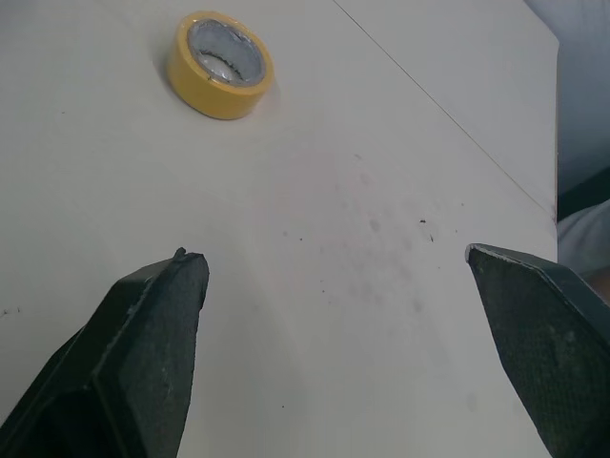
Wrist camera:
Question: Estimate the tape roll at pixel x=219, y=64's real width, not how big it looks in the image. Roughly is fine. Write numbers in words.
Answer: four centimetres

Question: What depth does the camera see the tape roll at pixel x=219, y=64 at? Roughly is fine. Write numbers in words.
Answer: seventeen centimetres

